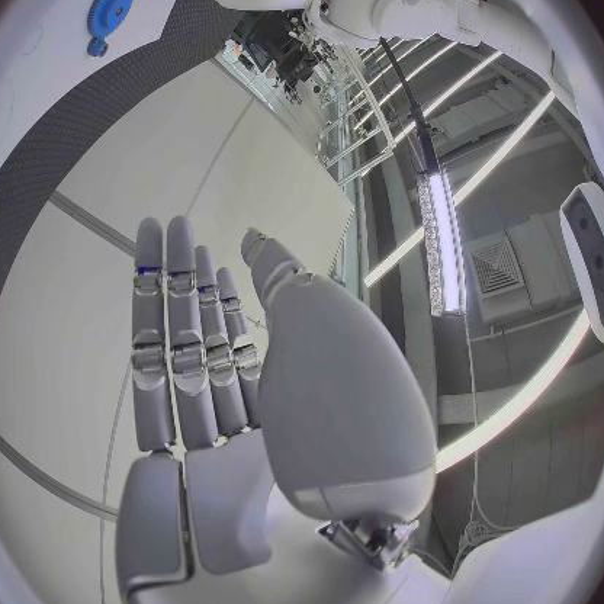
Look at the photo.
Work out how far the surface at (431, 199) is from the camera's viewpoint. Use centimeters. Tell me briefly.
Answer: In this image, the depth of the surface at (431, 199) is roughly 51.5 centimeters.
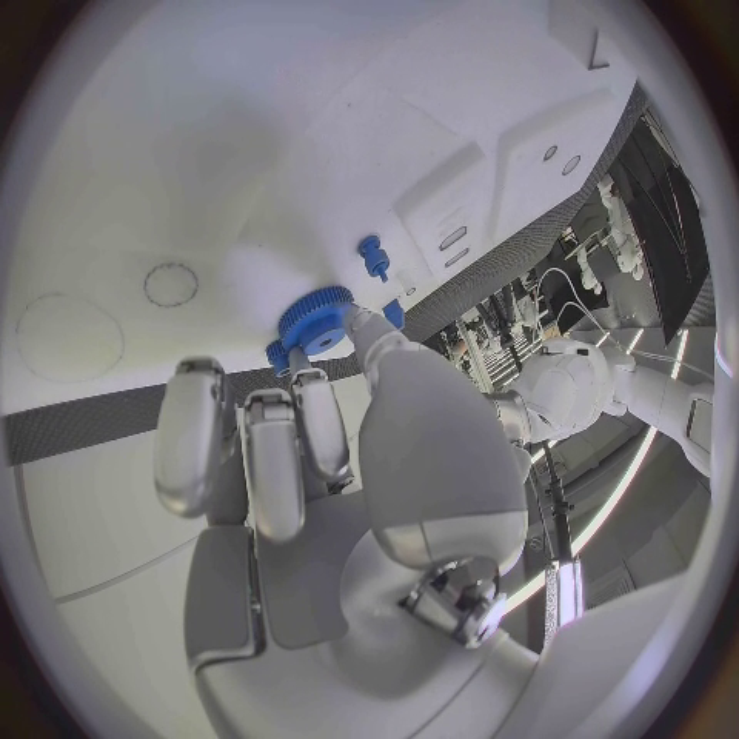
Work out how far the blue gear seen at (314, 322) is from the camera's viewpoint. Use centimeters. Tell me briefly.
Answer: In this image, the depth of the blue gear seen at (314, 322) is roughly 13.3 centimeters.
